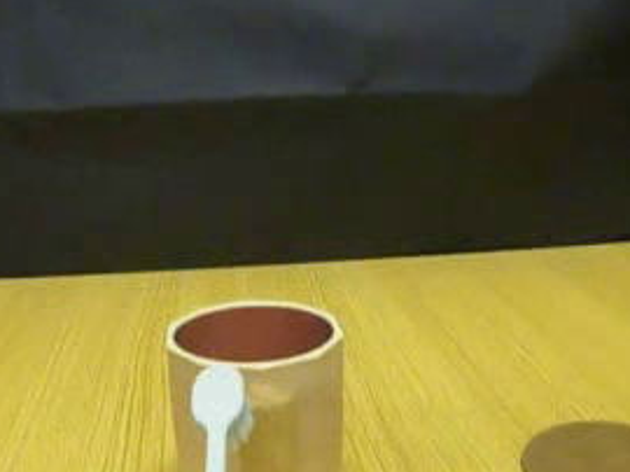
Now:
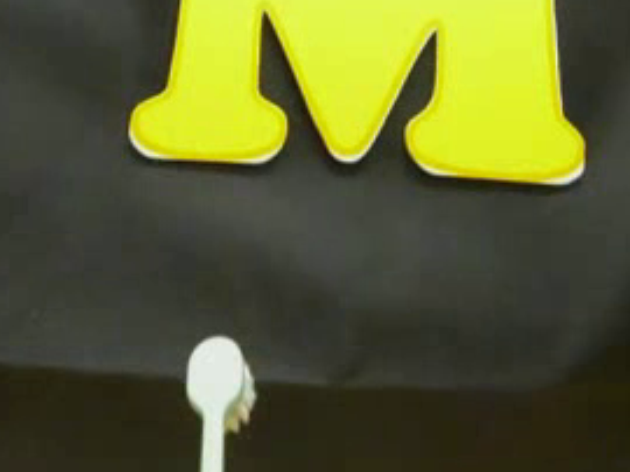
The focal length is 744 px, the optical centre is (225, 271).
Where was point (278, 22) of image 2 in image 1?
out of view
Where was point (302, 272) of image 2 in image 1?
[317, 16]
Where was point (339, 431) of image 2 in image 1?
[362, 131]
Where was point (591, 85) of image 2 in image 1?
out of view
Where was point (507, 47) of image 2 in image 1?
out of view
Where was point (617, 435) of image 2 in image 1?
[588, 140]
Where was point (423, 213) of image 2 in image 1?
out of view
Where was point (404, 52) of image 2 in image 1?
out of view
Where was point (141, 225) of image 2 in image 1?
out of view
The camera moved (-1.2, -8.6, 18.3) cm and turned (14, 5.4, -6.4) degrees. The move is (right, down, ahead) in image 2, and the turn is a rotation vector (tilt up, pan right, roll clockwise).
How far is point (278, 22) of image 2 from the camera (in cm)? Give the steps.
In image 1: out of view, so can't triangulate
Depth by eye ≈ 50.8 cm
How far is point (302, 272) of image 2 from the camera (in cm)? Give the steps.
In image 1: (317, 16)
Lens distortion: too large to triangulate
Depth by eye ≈ 48.8 cm
